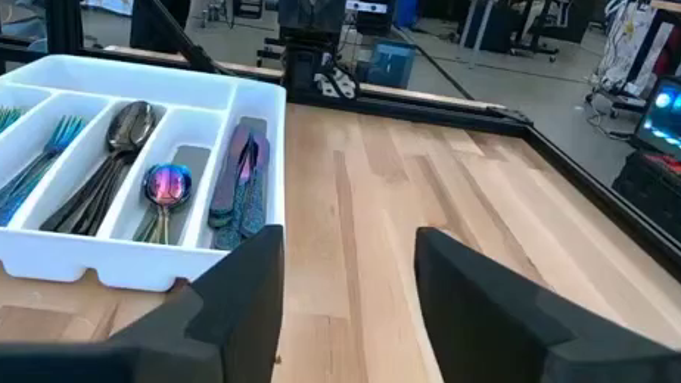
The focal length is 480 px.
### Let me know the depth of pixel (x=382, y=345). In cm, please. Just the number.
31.2

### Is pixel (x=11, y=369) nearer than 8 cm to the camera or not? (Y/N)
Y

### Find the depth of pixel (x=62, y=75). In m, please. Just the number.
0.555

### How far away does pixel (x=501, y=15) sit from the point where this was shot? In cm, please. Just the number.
462.0

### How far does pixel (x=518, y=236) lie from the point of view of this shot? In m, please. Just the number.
0.469

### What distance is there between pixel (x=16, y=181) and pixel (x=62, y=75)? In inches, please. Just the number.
9.2

